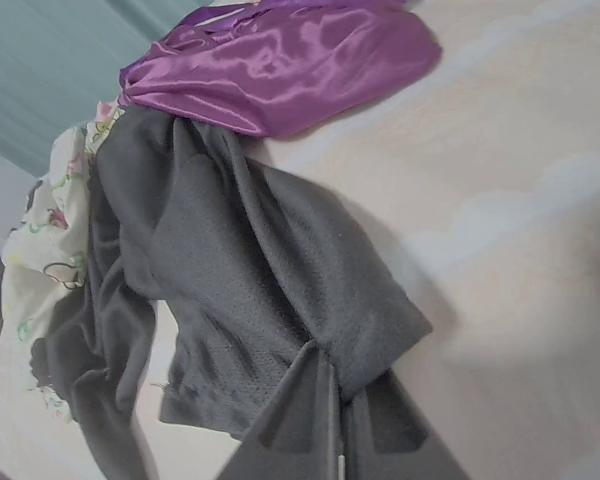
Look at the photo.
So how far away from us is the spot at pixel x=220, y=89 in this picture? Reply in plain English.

The camera sees the spot at pixel x=220, y=89 at a depth of 14.9 centimetres.

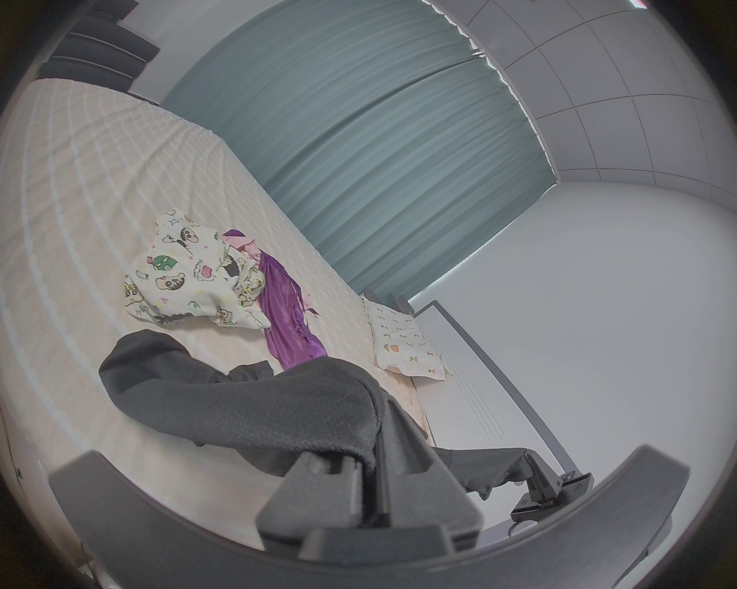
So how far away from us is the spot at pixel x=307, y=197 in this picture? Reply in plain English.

The camera sees the spot at pixel x=307, y=197 at a depth of 148.0 centimetres.

